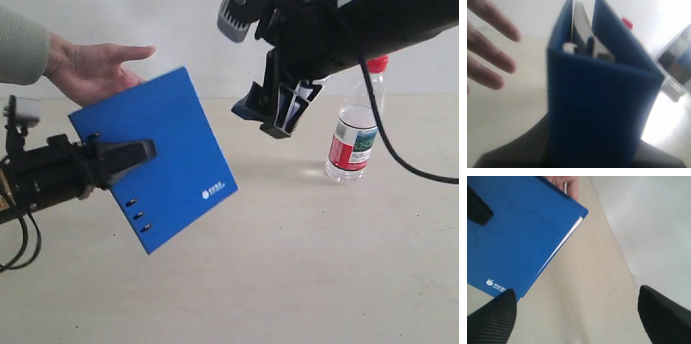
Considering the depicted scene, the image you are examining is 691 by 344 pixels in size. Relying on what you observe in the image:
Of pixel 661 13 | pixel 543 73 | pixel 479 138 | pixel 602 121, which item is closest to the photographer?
pixel 602 121

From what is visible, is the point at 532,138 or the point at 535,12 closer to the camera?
the point at 532,138

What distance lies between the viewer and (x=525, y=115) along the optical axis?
34.2cm

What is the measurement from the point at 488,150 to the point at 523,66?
0.247 metres

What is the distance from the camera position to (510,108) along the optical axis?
1.110 feet

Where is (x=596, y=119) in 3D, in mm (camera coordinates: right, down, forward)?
(6, 14, 55)

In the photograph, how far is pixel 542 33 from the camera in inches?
24.07

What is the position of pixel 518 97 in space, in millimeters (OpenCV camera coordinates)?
(-129, 45, 371)

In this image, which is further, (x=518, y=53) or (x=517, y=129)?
(x=518, y=53)

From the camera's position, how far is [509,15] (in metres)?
0.503

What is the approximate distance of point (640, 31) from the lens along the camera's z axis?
3.049 feet

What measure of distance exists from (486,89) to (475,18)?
0.819 feet

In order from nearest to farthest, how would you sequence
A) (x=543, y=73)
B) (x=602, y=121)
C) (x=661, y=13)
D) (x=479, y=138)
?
1. (x=602, y=121)
2. (x=479, y=138)
3. (x=543, y=73)
4. (x=661, y=13)

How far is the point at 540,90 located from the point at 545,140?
0.368 meters

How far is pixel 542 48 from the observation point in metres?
0.614

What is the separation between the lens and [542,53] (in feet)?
1.927

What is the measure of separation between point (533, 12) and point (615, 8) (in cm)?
36.7

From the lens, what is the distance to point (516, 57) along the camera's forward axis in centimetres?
48.1

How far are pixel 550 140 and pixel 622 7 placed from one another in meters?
0.775

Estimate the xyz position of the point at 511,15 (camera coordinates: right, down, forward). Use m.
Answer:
(-0.195, -0.176, 0.505)

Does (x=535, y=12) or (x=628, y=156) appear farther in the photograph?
(x=535, y=12)

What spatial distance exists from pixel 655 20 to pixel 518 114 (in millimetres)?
859

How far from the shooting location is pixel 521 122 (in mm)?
326
